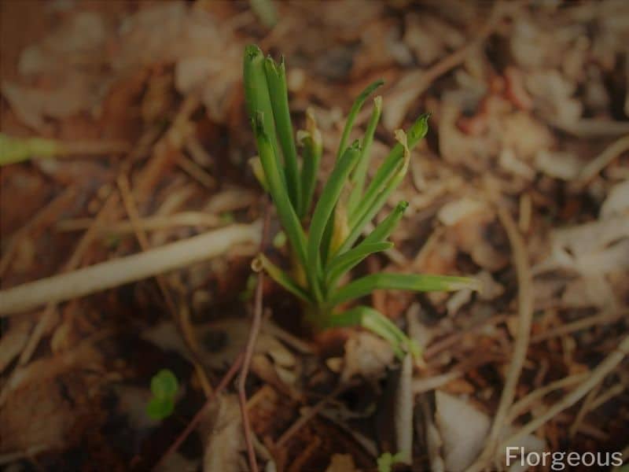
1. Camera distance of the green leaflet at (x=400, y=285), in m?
roughly 0.229 m
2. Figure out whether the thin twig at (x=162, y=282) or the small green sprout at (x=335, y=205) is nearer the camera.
the small green sprout
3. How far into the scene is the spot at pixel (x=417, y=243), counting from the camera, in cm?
roughly 27.1 cm
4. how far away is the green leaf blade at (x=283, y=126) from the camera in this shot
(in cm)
roughly 22.6 cm
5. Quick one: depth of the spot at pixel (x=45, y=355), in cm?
roughly 26.1 cm
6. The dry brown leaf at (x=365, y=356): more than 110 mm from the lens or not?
yes
